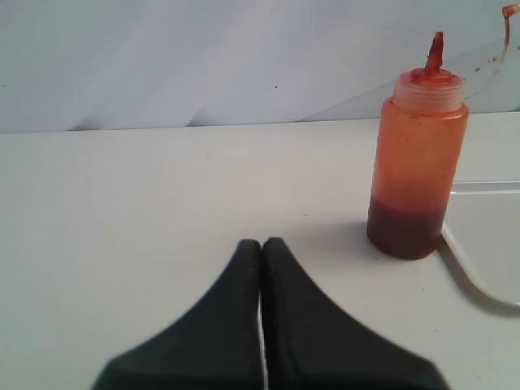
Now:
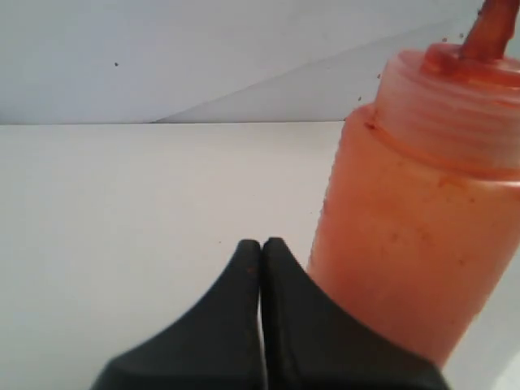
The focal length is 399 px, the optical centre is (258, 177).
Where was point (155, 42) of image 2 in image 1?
[294, 69]
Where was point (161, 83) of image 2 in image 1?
[298, 94]
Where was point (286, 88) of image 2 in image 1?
[386, 89]
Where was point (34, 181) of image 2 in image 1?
[232, 153]
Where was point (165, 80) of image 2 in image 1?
[300, 91]
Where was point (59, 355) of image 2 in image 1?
[259, 217]
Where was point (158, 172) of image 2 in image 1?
[298, 147]
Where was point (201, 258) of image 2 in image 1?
[323, 187]
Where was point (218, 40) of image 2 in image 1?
[335, 62]
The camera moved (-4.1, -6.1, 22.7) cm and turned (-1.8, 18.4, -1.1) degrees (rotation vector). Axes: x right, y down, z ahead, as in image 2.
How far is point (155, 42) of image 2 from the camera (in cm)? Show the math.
Same point in image 1: (294, 69)
Lens distortion: small
With the camera's turn undone = (294, 69) rotated by (1.8, -18.4, 1.1) degrees = (166, 52)
Parallax in x = 166 − 155 = 11 px
Pixels from centre = 166 − 258 = -92 px
Depth = (focal length × move right − pixels from centre × move ahead) / parallax = (399 × (-4.1) − (-92) × 22.7) / 11 = (-1635.9 − (-2088.4)) / 11 = 452.5 / 11 = 41.1 cm
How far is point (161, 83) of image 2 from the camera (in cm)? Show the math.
Same point in image 1: (298, 94)
Lens distortion: small
With the camera's turn undone = (298, 94) rotated by (1.8, -18.4, 1.1) degrees = (170, 79)
Parallax in x = 170 − 161 = 9 px, too small to triangulate
Estimated depth ≈ 44.5 cm
